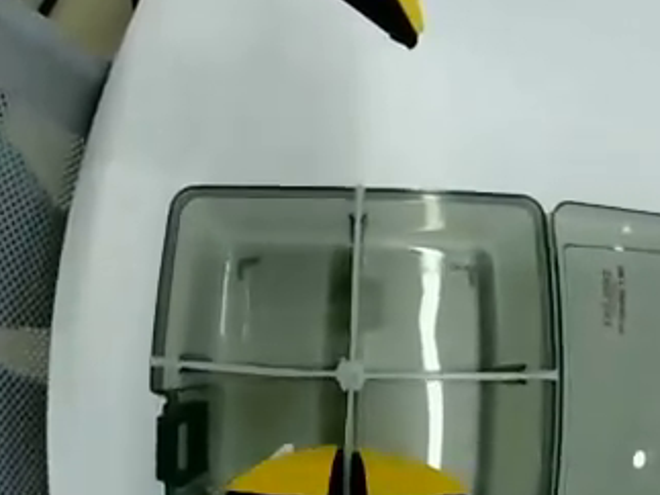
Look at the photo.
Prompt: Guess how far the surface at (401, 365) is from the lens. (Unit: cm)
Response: 15.6cm.

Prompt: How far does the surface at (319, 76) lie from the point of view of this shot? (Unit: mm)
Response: Its depth is about 195mm.

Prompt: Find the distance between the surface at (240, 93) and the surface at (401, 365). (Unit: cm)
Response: Straight line: 14.3cm.

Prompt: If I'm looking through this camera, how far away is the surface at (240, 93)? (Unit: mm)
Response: Close to 195mm.

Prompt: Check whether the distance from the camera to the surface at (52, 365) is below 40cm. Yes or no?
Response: Yes

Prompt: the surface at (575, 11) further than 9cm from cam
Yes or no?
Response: Yes

